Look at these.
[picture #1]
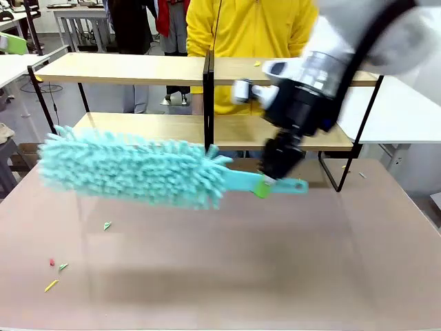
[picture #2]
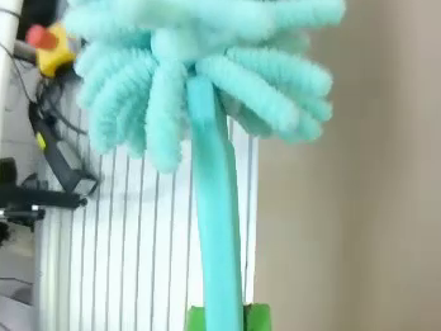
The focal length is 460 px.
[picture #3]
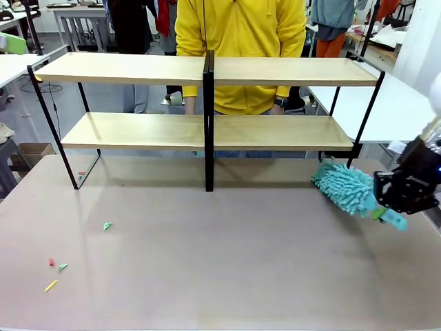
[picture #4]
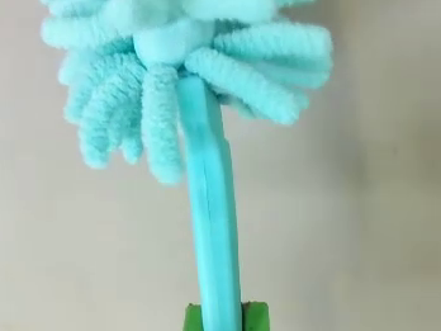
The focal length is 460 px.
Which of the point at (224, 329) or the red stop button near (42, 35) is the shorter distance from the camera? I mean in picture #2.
point at (224, 329)

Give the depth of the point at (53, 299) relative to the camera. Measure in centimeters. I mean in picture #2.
74.3

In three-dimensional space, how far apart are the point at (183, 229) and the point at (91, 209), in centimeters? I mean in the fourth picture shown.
7.1

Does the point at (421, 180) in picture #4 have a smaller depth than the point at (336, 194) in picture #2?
yes

